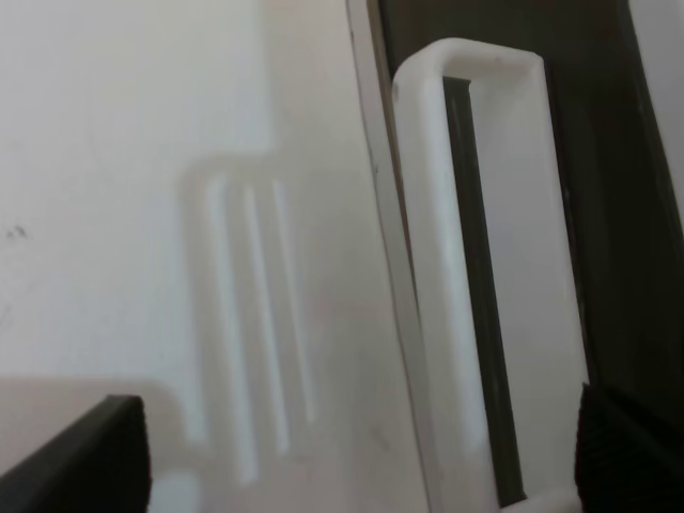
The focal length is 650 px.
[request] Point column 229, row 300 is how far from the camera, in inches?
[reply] 6.4 inches
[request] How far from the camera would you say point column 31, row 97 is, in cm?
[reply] 14.5 centimeters
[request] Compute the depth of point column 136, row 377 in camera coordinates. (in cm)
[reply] 14.7 centimeters
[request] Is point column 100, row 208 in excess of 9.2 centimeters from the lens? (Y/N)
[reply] Y
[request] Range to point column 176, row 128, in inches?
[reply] 6.3 inches
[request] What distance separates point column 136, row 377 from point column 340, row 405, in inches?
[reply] 2.1 inches
